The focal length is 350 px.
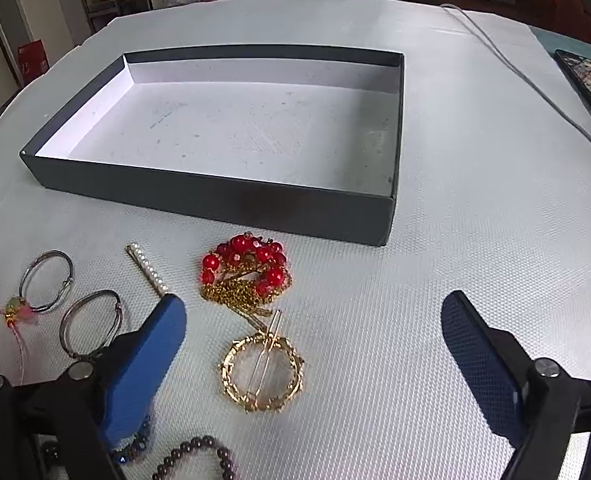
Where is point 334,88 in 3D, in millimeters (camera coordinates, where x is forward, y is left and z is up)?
(292, -34, 135)

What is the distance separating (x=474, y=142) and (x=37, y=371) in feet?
1.144

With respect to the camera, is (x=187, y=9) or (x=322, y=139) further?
(x=187, y=9)

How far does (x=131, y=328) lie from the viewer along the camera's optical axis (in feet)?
0.581

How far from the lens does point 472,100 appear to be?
0.275 meters

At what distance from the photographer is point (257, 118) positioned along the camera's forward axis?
10.80 inches

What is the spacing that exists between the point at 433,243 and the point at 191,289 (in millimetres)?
141

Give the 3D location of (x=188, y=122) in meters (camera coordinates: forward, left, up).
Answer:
(0.281, 0.094, 0.100)

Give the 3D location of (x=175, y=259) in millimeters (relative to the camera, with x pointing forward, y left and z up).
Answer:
(202, 72, -13)

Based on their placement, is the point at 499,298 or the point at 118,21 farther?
the point at 118,21

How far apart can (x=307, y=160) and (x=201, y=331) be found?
0.135 m

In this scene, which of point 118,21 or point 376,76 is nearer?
point 376,76

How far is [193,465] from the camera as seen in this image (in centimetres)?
13.3

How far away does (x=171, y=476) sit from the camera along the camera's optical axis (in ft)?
0.424

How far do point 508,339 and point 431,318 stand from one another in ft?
0.313

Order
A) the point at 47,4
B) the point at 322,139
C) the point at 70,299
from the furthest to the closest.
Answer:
the point at 47,4 → the point at 322,139 → the point at 70,299

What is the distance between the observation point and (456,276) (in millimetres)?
179

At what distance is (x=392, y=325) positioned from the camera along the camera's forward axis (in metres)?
0.167

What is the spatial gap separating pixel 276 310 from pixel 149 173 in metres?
0.108

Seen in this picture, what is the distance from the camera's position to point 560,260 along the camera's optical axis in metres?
0.174

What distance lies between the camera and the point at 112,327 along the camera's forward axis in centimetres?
17.6

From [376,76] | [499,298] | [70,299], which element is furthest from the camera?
[376,76]

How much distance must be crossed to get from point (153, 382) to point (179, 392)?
8.4 centimetres
